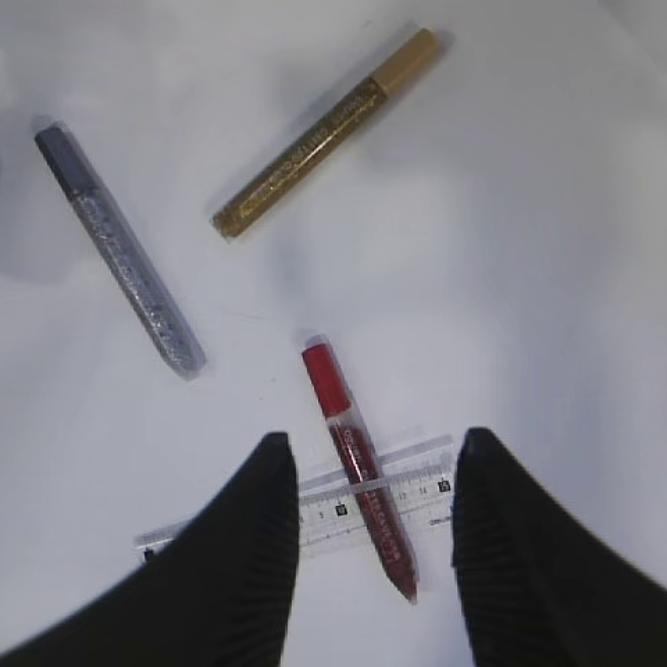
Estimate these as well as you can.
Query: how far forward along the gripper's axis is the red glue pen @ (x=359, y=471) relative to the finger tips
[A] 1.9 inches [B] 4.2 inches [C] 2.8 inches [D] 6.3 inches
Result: D
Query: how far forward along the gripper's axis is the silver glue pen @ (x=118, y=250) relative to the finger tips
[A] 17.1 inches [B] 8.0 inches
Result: B
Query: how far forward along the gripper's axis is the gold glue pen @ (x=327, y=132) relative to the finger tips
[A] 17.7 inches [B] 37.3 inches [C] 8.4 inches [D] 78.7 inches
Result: C
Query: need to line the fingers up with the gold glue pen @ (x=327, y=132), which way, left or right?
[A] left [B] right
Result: A
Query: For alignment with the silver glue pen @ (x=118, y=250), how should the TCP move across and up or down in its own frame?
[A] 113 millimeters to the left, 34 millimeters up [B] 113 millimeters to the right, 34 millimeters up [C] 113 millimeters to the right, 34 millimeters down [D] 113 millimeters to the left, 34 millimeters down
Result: D
